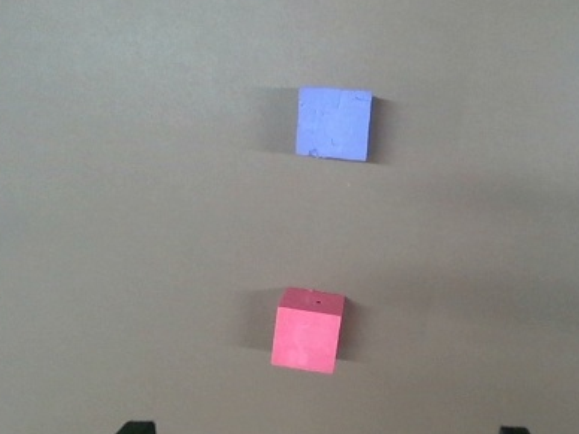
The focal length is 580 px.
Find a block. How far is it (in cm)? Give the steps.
Pixel: (308, 315)
Opposite edges: (301, 369), (313, 291)
Apparent span = sqrt((313 - 301)^2 + (369 - 291)^2) = 79 px
True span: about 7.7 cm
Distance = focal length * true span / apparent span = 580 * 7.7 / 79 = 56.5 cm
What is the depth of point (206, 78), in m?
0.547
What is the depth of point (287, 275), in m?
0.589
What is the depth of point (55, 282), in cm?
59.3
